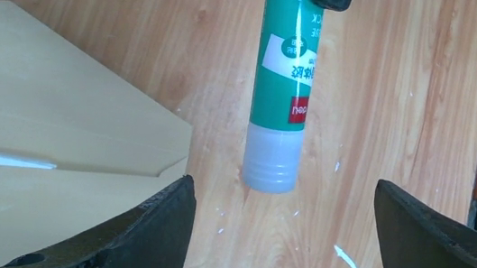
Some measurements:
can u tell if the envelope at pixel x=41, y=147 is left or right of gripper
Left.
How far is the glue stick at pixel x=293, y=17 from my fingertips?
6.4 cm.
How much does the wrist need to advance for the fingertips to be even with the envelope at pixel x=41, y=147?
5.3 cm.
